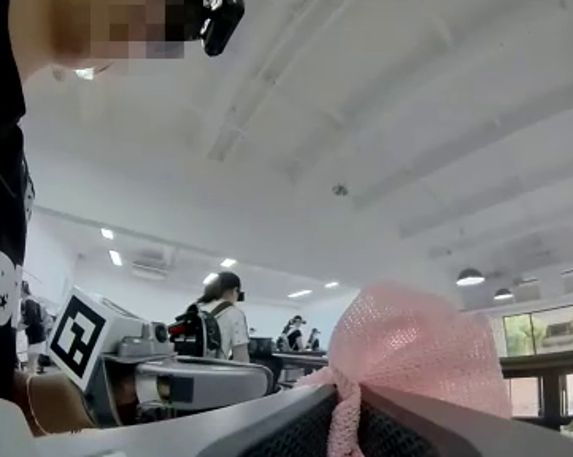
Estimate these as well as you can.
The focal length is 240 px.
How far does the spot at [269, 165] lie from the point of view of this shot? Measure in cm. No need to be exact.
389 cm

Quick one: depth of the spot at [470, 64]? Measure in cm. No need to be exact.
193 cm

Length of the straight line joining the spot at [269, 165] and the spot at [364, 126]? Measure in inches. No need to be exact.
63 in

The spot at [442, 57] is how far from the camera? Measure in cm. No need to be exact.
202 cm

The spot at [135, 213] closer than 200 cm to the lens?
no

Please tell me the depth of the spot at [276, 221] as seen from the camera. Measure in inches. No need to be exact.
155 in

